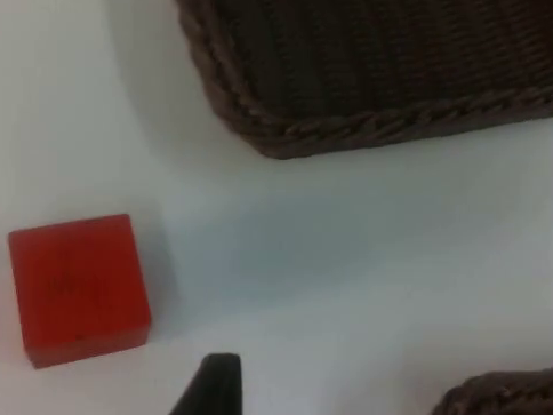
[INFO] lens-to-red cube @ (78, 288) distance: 27.8 cm
[INFO] lens-to-pixel (64, 13) distance: 38.5 cm
[INFO] lens-to-pixel (197, 350) distance: 32.7 cm
[INFO] lens-to-pixel (523, 215) distance: 39.7 cm
[INFO] lens-to-pixel (359, 232) distance: 37.1 cm
